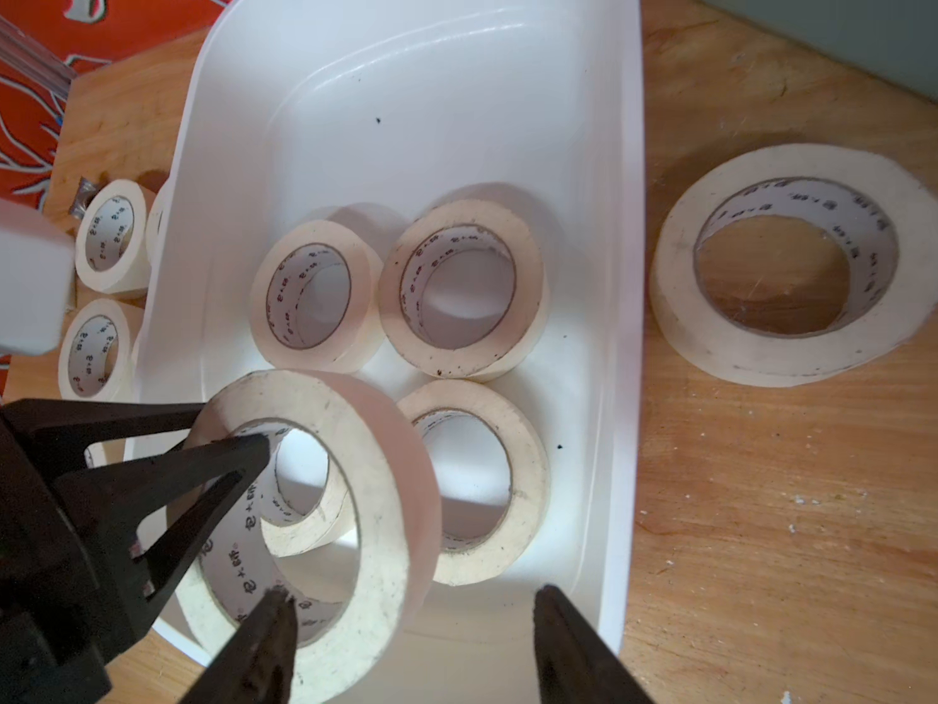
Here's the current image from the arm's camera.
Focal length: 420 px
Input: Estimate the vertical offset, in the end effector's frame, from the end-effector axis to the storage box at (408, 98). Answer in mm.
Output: up by 121
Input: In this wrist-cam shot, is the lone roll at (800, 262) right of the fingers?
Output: yes
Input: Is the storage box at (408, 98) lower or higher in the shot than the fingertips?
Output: higher
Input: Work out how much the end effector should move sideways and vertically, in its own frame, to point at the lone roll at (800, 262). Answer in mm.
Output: right by 223, then up by 31
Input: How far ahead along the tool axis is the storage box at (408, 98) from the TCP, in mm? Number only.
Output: 368
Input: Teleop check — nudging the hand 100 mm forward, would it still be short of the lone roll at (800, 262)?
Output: yes
